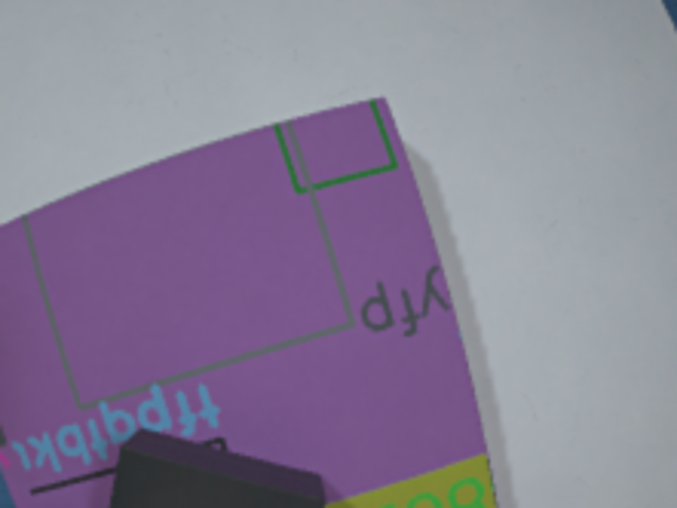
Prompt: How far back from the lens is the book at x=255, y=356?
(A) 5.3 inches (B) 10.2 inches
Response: A

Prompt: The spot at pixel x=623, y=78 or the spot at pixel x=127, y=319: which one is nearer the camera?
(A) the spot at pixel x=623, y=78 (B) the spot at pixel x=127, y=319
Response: B

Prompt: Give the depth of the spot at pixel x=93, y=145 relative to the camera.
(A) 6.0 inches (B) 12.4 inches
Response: A

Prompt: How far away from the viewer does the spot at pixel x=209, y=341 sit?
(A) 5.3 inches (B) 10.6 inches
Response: A

